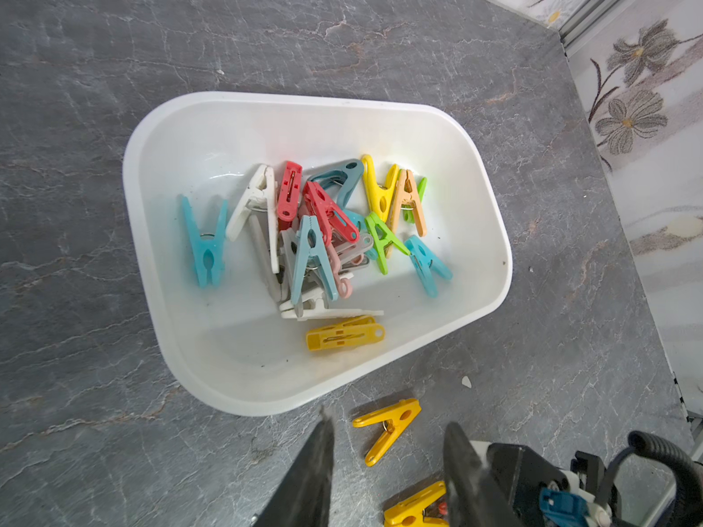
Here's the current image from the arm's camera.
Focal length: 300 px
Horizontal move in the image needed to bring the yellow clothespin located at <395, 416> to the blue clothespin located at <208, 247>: left.
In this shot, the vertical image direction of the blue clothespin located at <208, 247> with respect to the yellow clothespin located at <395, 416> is up.
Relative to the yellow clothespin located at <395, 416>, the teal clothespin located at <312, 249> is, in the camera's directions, 0.055 m to the left, 0.118 m up and 0.031 m back.
